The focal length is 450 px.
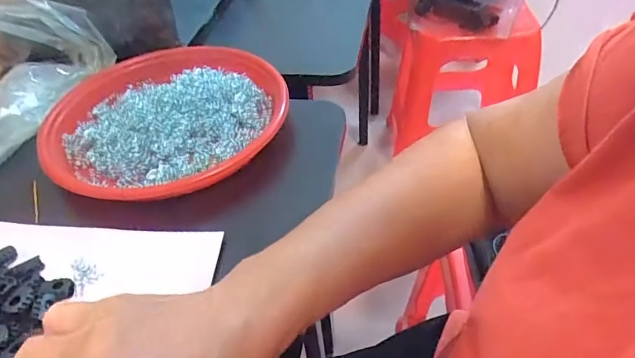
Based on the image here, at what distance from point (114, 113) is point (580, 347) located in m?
0.435

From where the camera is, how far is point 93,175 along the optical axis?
0.415 m

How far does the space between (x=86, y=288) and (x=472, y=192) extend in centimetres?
29.0

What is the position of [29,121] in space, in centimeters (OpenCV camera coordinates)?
(-29.8, -5.9, 46.5)

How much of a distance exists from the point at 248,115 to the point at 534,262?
0.305 meters

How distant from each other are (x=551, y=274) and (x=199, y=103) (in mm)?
342

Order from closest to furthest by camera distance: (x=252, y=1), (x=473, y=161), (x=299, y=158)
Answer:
(x=473, y=161)
(x=299, y=158)
(x=252, y=1)

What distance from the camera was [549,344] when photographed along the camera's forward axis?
8.06 inches

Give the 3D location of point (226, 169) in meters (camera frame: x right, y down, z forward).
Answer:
(-0.078, -0.008, 0.384)

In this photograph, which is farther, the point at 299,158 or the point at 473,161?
the point at 299,158

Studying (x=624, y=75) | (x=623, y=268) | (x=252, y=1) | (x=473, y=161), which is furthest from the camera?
(x=252, y=1)

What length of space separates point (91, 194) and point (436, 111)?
1.376 metres

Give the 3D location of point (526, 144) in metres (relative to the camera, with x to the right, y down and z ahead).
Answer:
(0.136, -0.023, 0.293)

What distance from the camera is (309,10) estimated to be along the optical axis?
819 millimetres

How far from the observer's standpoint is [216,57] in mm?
521

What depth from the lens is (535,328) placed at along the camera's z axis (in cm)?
21.8

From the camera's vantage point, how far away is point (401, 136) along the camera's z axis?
141.2 centimetres

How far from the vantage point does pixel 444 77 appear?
146.4cm

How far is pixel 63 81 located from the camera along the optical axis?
50.7cm

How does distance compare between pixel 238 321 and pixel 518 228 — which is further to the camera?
pixel 518 228

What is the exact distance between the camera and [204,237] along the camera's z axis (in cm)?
35.7

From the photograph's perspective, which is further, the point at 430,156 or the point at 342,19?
the point at 342,19

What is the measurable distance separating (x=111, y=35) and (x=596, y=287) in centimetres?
56.1
